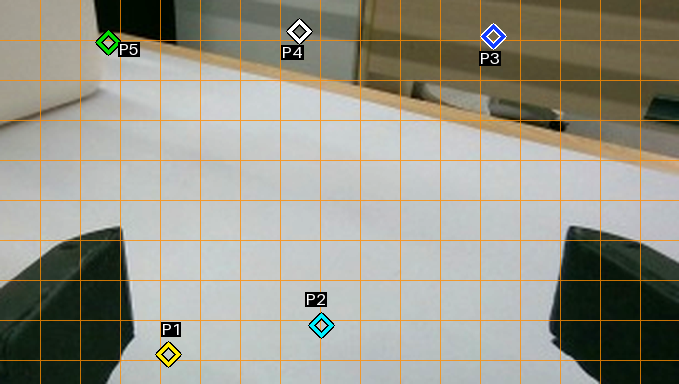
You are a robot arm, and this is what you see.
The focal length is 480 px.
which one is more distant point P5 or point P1 Point P5.
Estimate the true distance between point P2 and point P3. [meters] 1.342 m.
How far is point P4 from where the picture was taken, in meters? 1.611 m.
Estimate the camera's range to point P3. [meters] 1.382 m.
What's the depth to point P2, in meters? 0.209 m.
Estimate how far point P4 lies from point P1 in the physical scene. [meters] 1.546 m.
